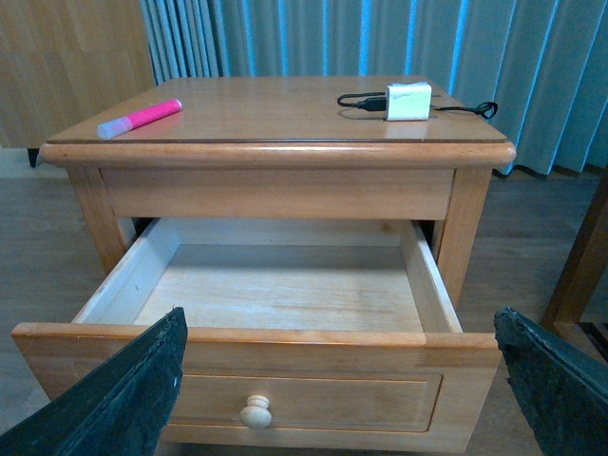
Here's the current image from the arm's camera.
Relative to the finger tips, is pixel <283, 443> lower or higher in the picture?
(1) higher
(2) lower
(2) lower
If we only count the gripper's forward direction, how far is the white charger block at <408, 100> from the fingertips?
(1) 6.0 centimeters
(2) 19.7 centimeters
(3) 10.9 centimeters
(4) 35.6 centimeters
(4) 35.6 centimeters
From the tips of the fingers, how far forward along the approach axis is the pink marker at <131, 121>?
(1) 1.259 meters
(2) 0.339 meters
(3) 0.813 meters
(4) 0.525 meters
(2) 0.339 meters
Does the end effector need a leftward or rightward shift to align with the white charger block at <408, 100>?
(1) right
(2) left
(1) right
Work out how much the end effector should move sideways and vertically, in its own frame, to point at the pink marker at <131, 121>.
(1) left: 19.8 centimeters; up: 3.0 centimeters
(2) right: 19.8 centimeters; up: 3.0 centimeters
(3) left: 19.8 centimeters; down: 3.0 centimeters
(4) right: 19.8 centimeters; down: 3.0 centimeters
(3) left: 19.8 centimeters; down: 3.0 centimeters
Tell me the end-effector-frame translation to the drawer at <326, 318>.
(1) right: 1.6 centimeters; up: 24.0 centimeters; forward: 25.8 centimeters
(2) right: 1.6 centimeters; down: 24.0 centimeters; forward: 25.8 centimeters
(2) right: 1.6 centimeters; down: 24.0 centimeters; forward: 25.8 centimeters
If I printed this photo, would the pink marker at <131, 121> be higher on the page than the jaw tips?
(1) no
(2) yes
(2) yes
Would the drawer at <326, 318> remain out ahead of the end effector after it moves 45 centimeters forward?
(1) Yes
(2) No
(2) No
